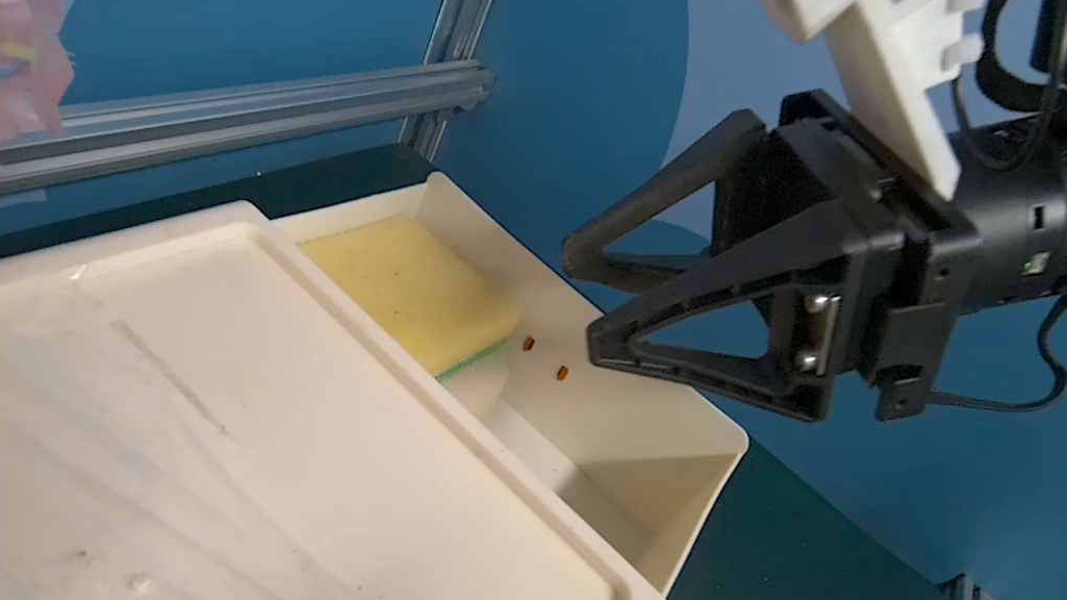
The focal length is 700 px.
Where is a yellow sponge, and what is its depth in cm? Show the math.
Location: (422, 292)
Edge pixels: (358, 228), (489, 352)
Size in the image = sqrt((489 - 358)^2 + (352 - 228)^2) = 180 px
Physical size: about 7.5 cm
Depth = focal length * physical size / size in the image = 700 * 7.5 / 180 = 29.2 cm
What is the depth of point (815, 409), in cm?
22.5
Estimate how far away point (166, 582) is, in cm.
14.2
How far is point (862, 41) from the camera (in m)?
0.171
